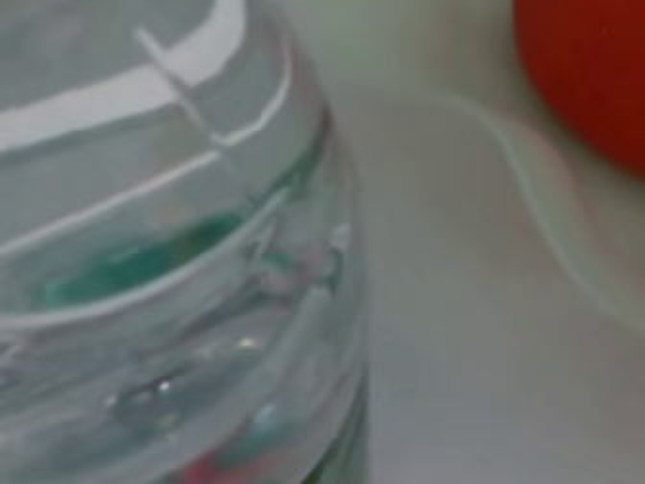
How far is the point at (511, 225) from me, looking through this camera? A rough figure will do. The point at (511, 225) appears at a camera distance of 24 centimeters.
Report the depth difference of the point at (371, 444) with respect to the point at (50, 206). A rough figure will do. The extra depth of the point at (371, 444) over the point at (50, 206) is 13 centimeters.
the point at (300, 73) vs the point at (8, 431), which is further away Seen from the camera, of the point at (300, 73) and the point at (8, 431) the further one is the point at (300, 73).
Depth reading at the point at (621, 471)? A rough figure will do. The camera is separated from the point at (621, 471) by 22 centimeters.
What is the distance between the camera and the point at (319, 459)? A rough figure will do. From the lens, the point at (319, 459) is about 14 centimeters away.
